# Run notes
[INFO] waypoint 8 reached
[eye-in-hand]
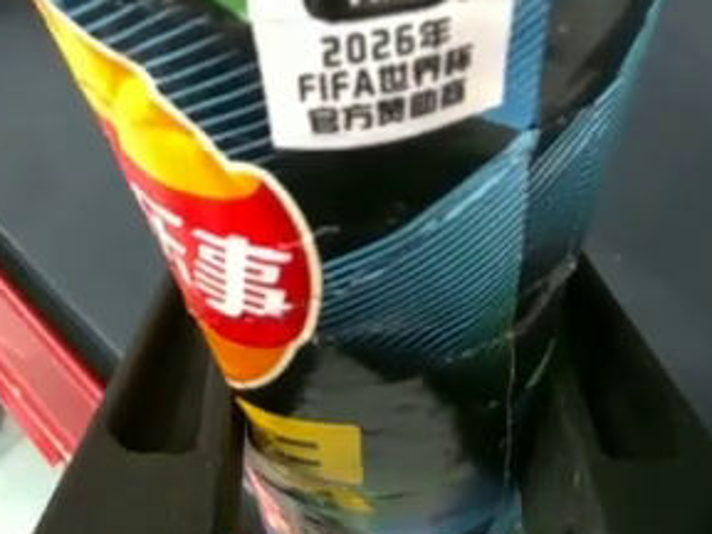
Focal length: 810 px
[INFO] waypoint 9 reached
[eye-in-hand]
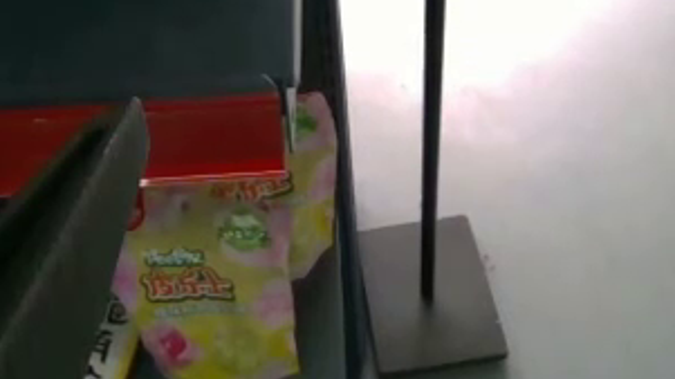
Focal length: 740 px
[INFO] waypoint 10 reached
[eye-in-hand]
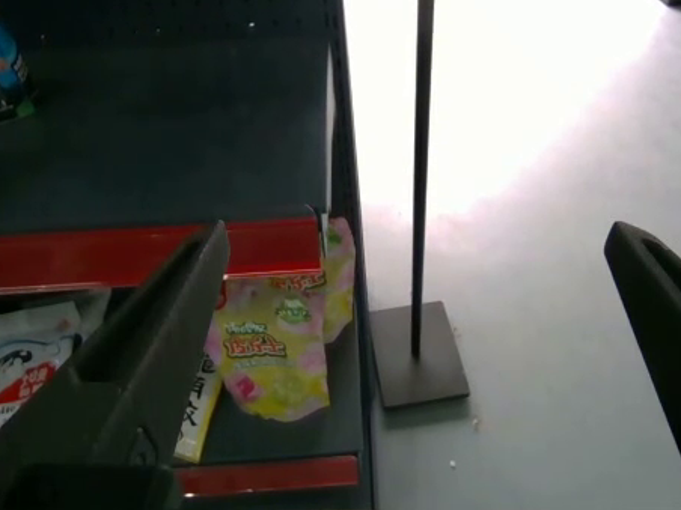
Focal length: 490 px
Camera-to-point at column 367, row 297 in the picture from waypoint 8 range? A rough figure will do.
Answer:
approx. 7 centimetres
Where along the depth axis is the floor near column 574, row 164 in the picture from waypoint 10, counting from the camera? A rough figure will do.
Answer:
approx. 166 centimetres
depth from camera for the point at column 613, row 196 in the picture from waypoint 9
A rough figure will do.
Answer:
approx. 137 centimetres
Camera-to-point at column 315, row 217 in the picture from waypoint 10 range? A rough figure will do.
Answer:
approx. 32 centimetres
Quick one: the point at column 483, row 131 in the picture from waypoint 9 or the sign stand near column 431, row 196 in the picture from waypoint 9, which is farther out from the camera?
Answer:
the point at column 483, row 131 in the picture from waypoint 9
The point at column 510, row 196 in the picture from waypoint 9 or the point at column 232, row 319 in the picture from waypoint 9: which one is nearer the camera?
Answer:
the point at column 232, row 319 in the picture from waypoint 9
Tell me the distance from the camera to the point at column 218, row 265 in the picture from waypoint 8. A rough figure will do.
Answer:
approx. 7 centimetres
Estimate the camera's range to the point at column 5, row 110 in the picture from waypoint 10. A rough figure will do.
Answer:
approx. 43 centimetres
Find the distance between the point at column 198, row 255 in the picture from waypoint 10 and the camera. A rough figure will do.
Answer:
approx. 11 centimetres
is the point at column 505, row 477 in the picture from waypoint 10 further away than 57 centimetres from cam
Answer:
yes
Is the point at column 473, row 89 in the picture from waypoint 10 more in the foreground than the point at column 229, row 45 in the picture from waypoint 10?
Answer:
no
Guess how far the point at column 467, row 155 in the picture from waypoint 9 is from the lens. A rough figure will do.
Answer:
approx. 145 centimetres
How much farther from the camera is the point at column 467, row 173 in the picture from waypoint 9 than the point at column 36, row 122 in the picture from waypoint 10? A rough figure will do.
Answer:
99 centimetres
